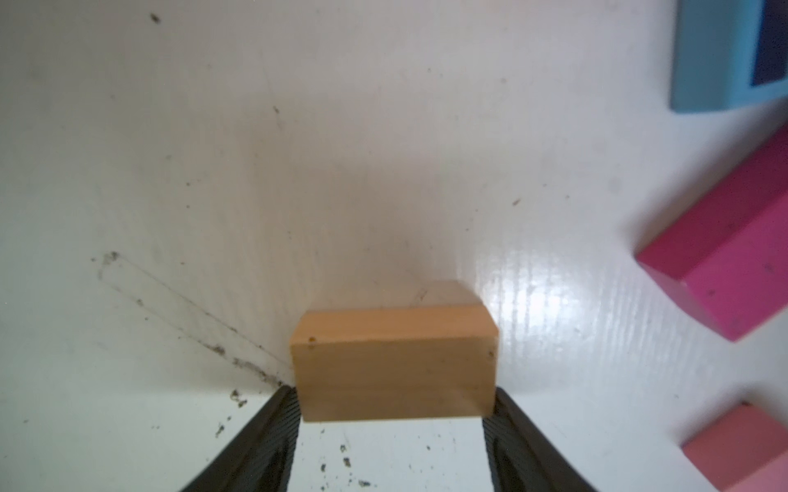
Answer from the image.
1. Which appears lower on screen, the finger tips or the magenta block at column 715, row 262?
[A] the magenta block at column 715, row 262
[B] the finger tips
[B] the finger tips
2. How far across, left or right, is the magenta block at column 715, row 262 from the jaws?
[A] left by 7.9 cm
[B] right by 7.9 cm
[B] right by 7.9 cm
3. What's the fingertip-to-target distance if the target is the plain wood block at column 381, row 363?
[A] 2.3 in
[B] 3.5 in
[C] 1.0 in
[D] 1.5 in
[C] 1.0 in
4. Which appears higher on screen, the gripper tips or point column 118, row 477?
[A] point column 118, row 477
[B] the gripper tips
[B] the gripper tips
